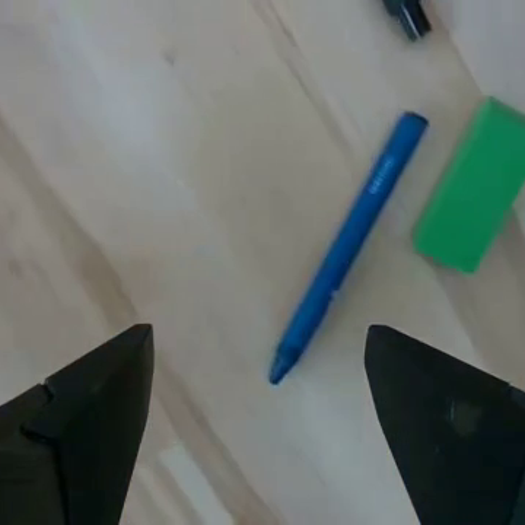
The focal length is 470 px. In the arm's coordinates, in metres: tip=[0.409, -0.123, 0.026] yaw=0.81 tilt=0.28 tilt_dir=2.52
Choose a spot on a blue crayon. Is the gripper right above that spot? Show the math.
Blue crayon: pixel (353, 244)
Going straight down, the gripper lands at: (264, 319)
Gap right in the picture ≈ 0.026 m
Gap up in the picture ≈ 0.023 m
Picture right, in the arm's axes = (cos(yaw), sin(yaw)) = (cos(0.81), sin(0.81)) = (0.689, 0.724)
Picture up, in the arm's axes = (-sin(yaw), cos(yaw)) = (-0.724, 0.689)
Move = gap right × picture right + gap up × picture up = 0.026 × (0.689, 0.724) + 0.023 × (-0.724, 0.689) = (0.001, 0.035) m
New position = tip + move = (0.409, -0.123) + (0.001, 0.035) = (0.410, -0.088) m
Distance to move = √(0.001² + 0.035²) = 0.035 m
Lined up (within 0.02 m)? 0.035 ≥ 0.02, so no
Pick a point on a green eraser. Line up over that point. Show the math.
Green eraser: pixel (480, 184)
Going straight down, the gripper lands at: (264, 319)
Gap right in the picture ≈ 0.063 m
Gap up in the picture ≈ 0.041 m
Picture right, in the arm's axes = (cos(yaw), sin(yaw)) = (cos(0.81), sin(0.81)) = (0.689, 0.724)
Picture up, in the arm's axes = (-sin(yaw), cos(yaw)) = (-0.724, 0.689)
Move = gap right × picture right + gap up × picture up = 0.063 × (0.689, 0.724) + 0.041 × (-0.724, 0.689) = (0.014, 0.074) m
New position = tip + move = (0.409, -0.123) + (0.014, 0.074) = (0.423, -0.049) m
Distance to move = √(0.014² + 0.074²) = 0.075 m
Already lined up (within 0.02 m)? 0.075 ≥ 0.02, so no
